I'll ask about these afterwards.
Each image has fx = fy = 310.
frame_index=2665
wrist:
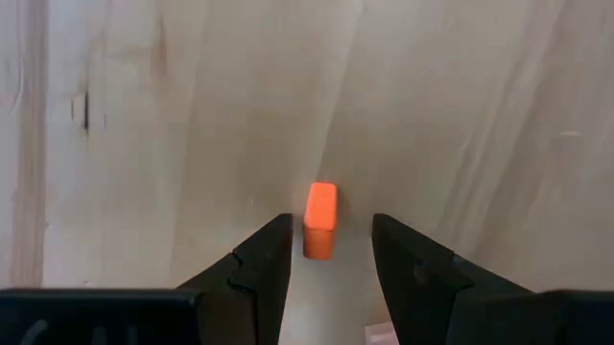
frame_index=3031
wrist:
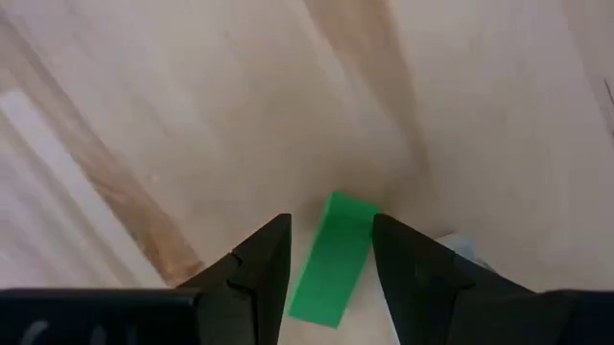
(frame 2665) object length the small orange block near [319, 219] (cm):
2.5
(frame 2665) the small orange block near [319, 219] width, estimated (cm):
1.1
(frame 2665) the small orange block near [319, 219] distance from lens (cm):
9.9
